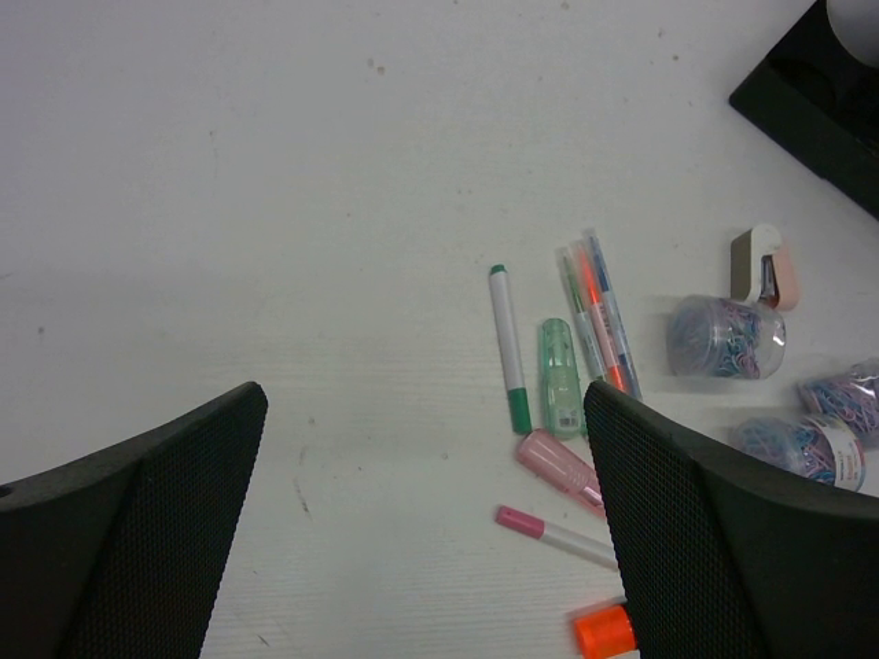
end effector to the pink eraser @ column 765, row 265 axial (inches):
8.8
fingertips to the pink-capped pen @ column 556, row 533 (inches):
9.5
forward end effector travel left to the green corrector @ column 556, row 393 (inches):
5.3
required lateral move for the green corrector @ column 556, row 393:
right
the pink eraser @ column 765, row 265 offset left or right of the gripper (inches; use signs: + is right):
9.8
